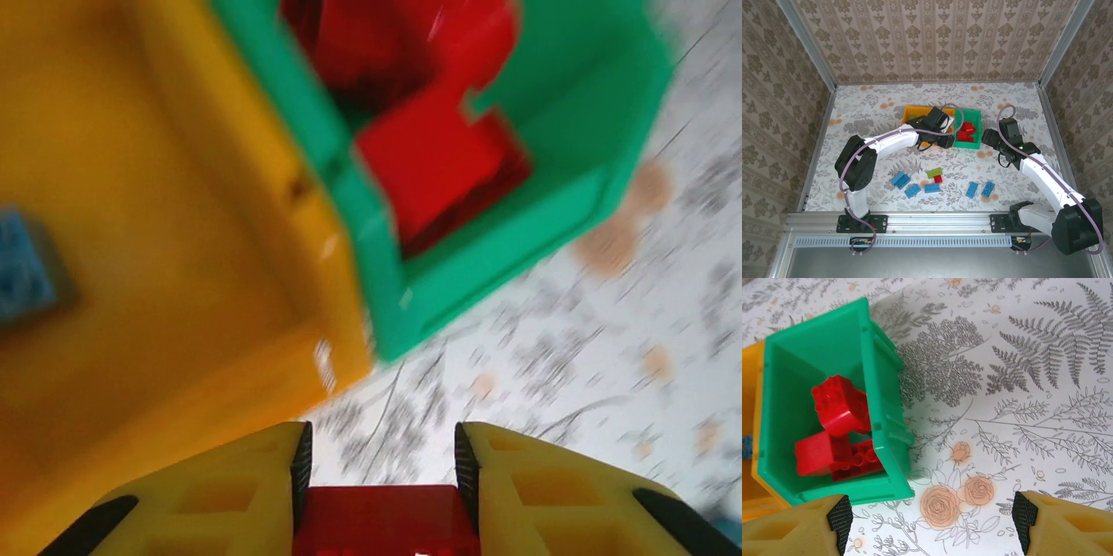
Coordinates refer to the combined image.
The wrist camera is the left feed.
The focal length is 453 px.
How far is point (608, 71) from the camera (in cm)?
14.7
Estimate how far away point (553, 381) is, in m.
0.204
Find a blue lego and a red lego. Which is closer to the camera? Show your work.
Blue lego: at (21, 278), depth ≈ 13.6 cm
Red lego: at (383, 524), depth ≈ 7.0 cm
Compare the depths: 7.0 < 13.6
Answer: red lego
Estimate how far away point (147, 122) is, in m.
0.169
